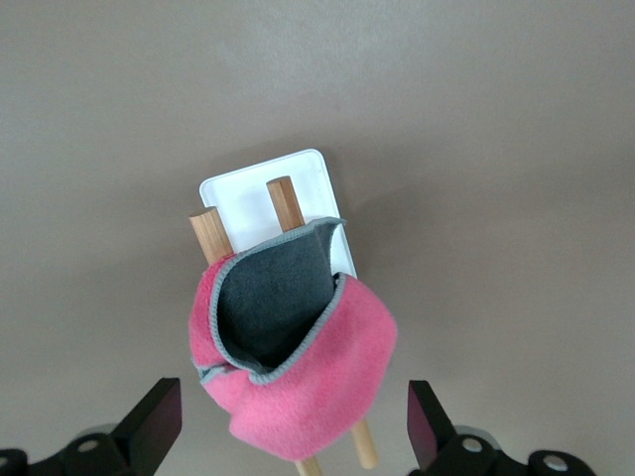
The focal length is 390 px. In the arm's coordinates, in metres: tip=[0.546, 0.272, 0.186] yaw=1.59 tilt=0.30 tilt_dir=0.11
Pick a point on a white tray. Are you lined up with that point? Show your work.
White tray: at (239, 192)
Going straight down, the gripper lands at: (299, 301)
Gap right in the image ≈ -0.050 m
Gap up in the image ≈ 0.037 m
Image right, in the arm's axes = (cos(yaw), sin(yaw)) = (cos(1.59), sin(1.59)) = (-0.019, 1.000)
Image up, in the arm's axes = (-sin(yaw), cos(yaw)) = (-1.000, -0.019)
Move = gap right × image right + gap up × image up = -0.050 × (-0.019, 1.000) + 0.037 × (-1.000, -0.019) = (-0.036, -0.051) m
Target = tip + move = (0.546, 0.272) + (-0.036, -0.051) = (0.510, 0.221) m
Length of the move = √((-0.036)² + (-0.051)²) = 0.062 m
Lined up (within 0.02 m)? 0.062 ≥ 0.02, so no
